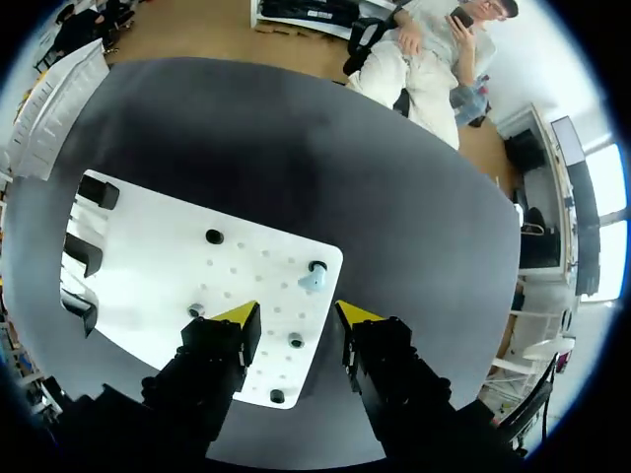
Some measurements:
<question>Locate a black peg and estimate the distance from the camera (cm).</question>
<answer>(316,266), 15 centimeters</answer>
